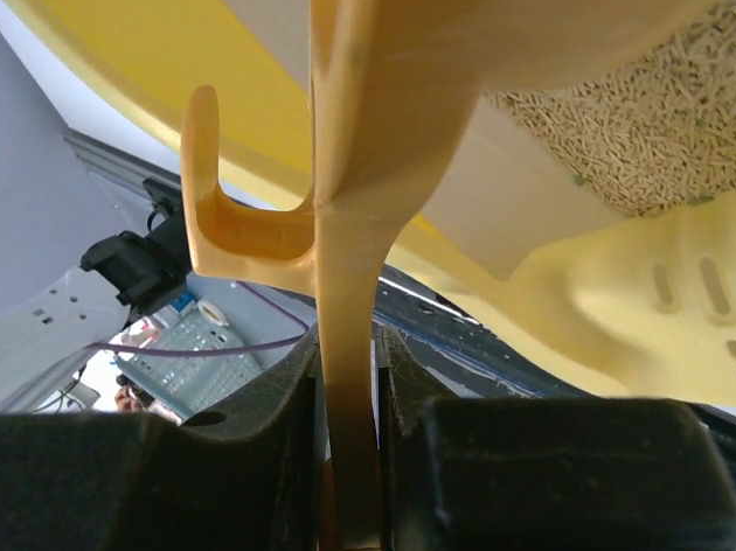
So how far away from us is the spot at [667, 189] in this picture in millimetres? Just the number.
181
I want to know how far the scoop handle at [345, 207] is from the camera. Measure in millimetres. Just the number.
77
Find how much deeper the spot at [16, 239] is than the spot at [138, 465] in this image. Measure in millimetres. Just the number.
629
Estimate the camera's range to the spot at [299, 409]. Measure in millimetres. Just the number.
83
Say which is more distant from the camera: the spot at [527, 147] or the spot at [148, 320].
spot at [148, 320]
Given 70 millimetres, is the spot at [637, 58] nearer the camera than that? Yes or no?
no
